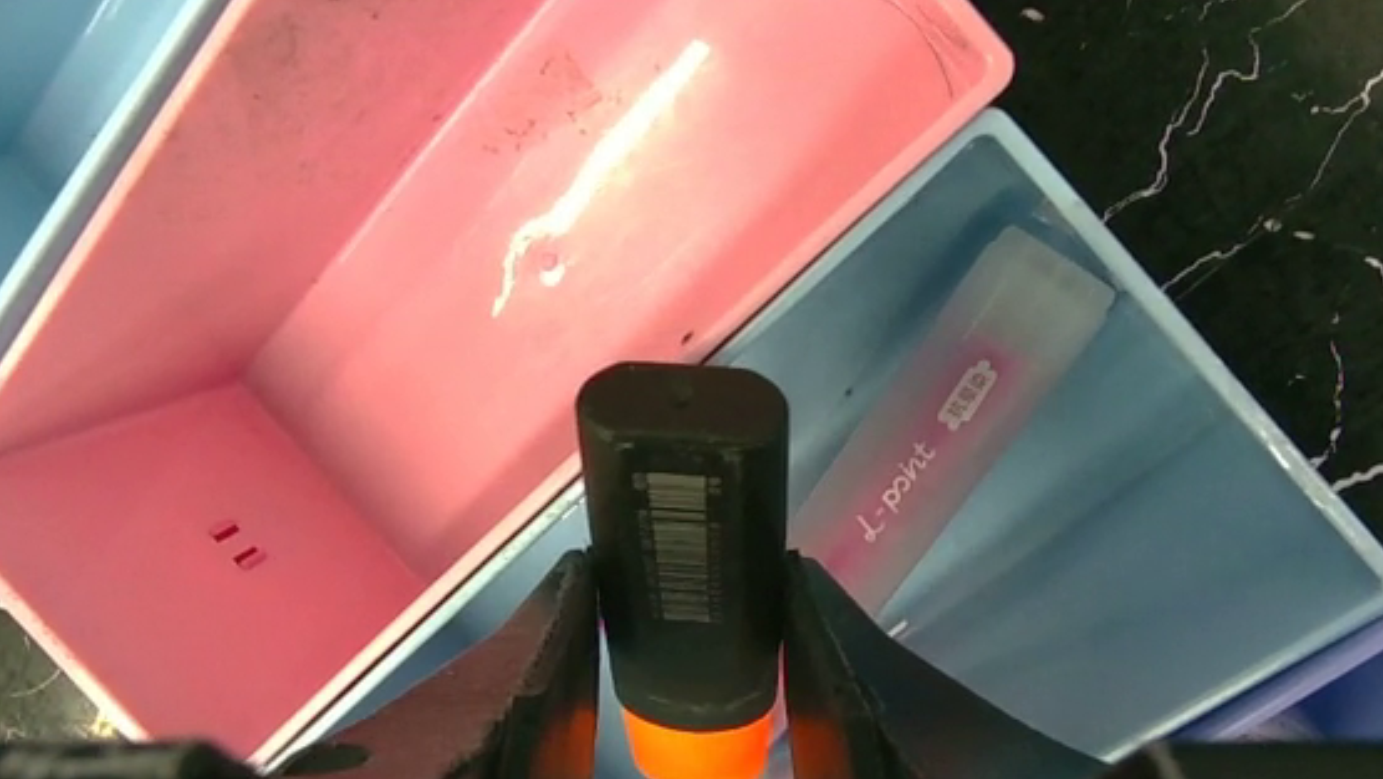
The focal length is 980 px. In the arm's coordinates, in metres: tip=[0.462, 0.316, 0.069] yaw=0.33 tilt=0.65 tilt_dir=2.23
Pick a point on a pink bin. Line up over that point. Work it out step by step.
Pink bin: at (531, 110)
Going straight down, the gripper lands at: (692, 577)
Gap right in the picture ~ -0.044 m
Gap up in the picture ~ 0.072 m
Picture right, in the arm's axes = (cos(yaw), sin(yaw)) = (cos(0.33), sin(0.33)) = (0.946, 0.324)
Picture up, in the arm's axes = (-sin(yaw), cos(yaw)) = (-0.324, 0.946)
Move = gap right * picture right + gap up * picture up = -0.044 * (0.946, 0.324) + 0.072 * (-0.324, 0.946) = (-0.065, 0.054) m
Goal = tip + move = (0.462, 0.316) + (-0.065, 0.054) = (0.397, 0.370) m
Length of the move = sqrt((-0.065)**2 + 0.054**2) = 0.085 m
Lined up before the move (within 0.02 m)? 0.085 >= 0.02, so no
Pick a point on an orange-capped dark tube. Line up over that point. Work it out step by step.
Orange-capped dark tube: at (680, 441)
Going straight down, the gripper lands at: (692, 577)
Gap right in the picture ~ 0.006 m
Gap up in the picture ~ 0.029 m
Picture right, in the arm's axes = (cos(yaw), sin(yaw)) = (cos(0.33), sin(0.33)) = (0.946, 0.324)
Picture up, in the arm's axes = (-sin(yaw), cos(yaw)) = (-0.324, 0.946)
Move = gap right * picture right + gap up * picture up = 0.006 * (0.946, 0.324) + 0.029 * (-0.324, 0.946) = (-0.004, 0.029) m
Goal = tip + move = (0.462, 0.316) + (-0.004, 0.029) = (0.458, 0.345) m
Length of the move = sqrt((-0.004)**2 + 0.029**2) = 0.029 m
Lined up before the move (within 0.02 m)? 0.029 >= 0.02, so no
